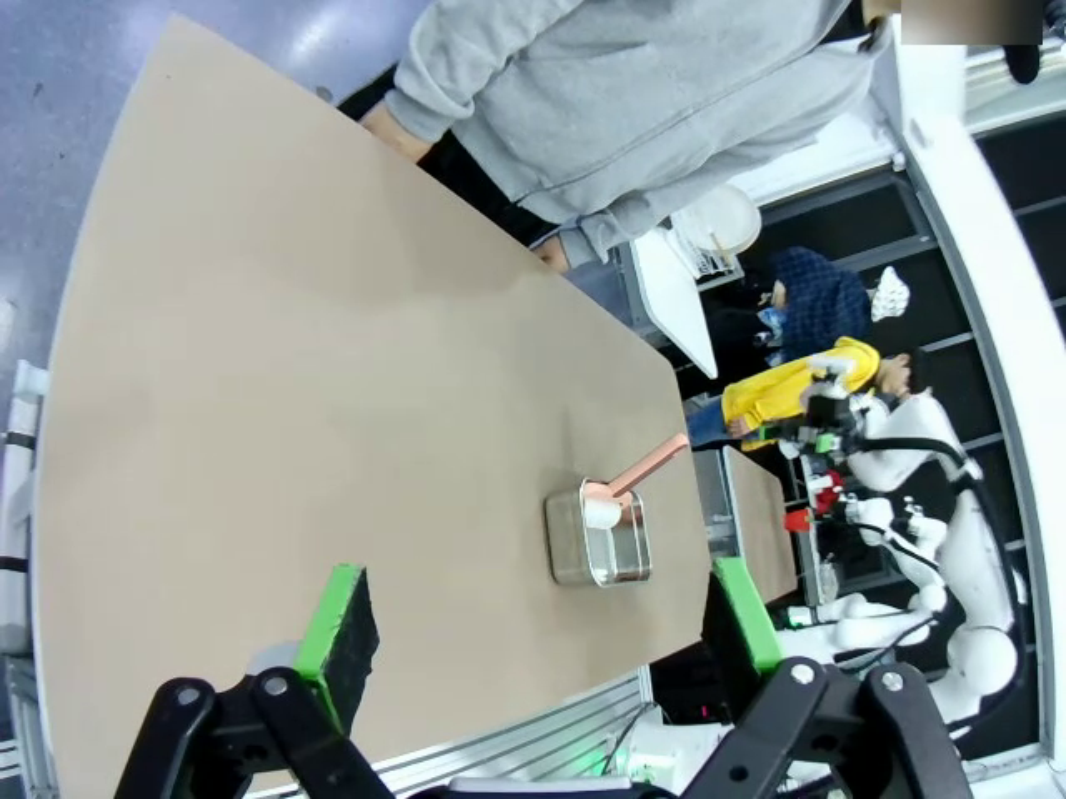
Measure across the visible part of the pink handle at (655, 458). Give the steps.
True size ≈ 11.2 cm
Edges: (610, 493), (686, 436)
Size in pixels = √((686 − 610)² + (493 − 436)²) = 95 px
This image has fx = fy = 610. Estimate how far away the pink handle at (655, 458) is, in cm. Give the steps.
Depth = focal length × true size ÷ size in pixels = 610 × 11.2 ÷ 95 = 71.9 cm
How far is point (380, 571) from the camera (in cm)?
44.9
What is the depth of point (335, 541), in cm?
42.0
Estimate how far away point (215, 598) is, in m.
0.323
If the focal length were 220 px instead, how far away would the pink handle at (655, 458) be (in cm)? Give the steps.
Depth = focal length × true size ÷ size in pixels = 220 × 11.2 ÷ 95 = 25.9 cm
